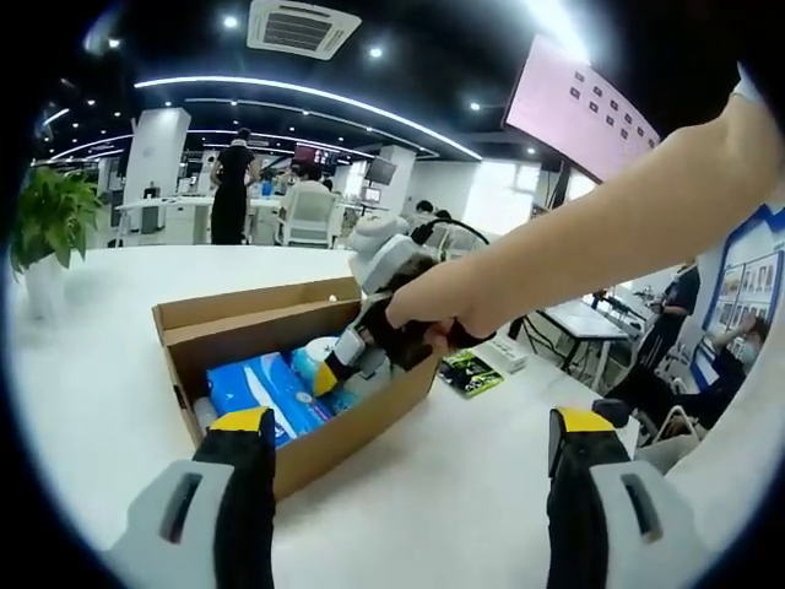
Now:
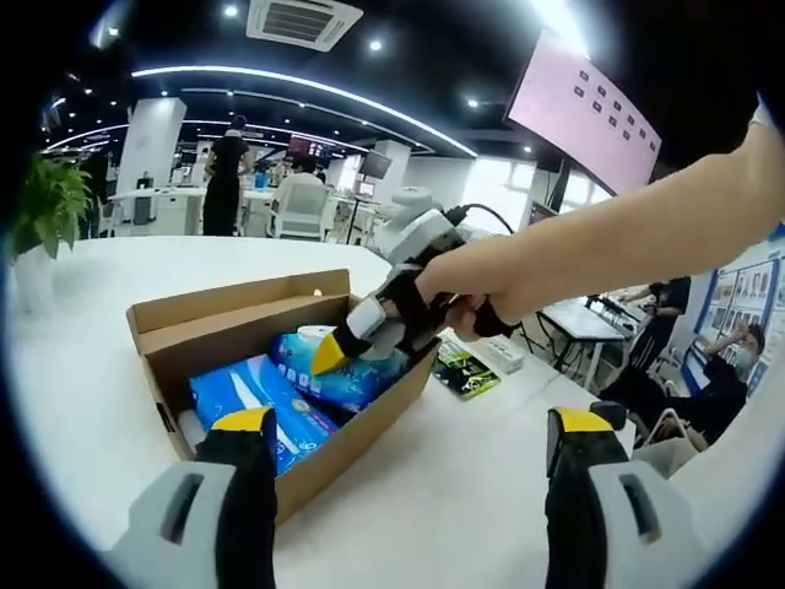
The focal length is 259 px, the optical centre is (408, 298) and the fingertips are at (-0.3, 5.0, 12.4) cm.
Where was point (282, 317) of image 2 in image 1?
[293, 318]
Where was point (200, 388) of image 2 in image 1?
[215, 378]
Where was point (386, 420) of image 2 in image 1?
[390, 413]
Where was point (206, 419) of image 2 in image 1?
[219, 405]
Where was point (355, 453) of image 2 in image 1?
[358, 443]
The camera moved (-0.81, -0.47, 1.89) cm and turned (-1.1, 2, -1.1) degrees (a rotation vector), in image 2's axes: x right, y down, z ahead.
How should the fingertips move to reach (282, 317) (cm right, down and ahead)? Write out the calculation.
Match in image 1: (293, 318)
Lens distortion: small
With the camera's turn undone = (293, 318) rotated by (1.1, -2, 1.1) degrees = (282, 311)
Shift in y = 311 - 317 = -6 px, too small to triangulate
Depth ≈ 26.5 cm
Right of the camera ≈ -14.0 cm
Down from the camera ≈ 2.1 cm
Offset = (right, down, depth) - fingertips = (-14.0, 2.1, 26.5) - (-0.3, 5.0, 12.4) = (-13.7, -2.9, 14.1) cm
Would the fingertips close on that exact spot? no
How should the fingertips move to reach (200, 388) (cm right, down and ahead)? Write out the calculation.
Match in image 1: (215, 378)
Lens distortion: too large to triangulate
Depth ≈ 16.7 cm
Right of the camera ≈ -18.8 cm
Down from the camera ≈ 8.1 cm
Offset = (right, down, depth) - fingertips = (-18.8, 8.1, 16.7) - (-0.3, 5.0, 12.4) = (-18.5, 3.1, 4.3) cm
Would the fingertips close on that exact spot? no
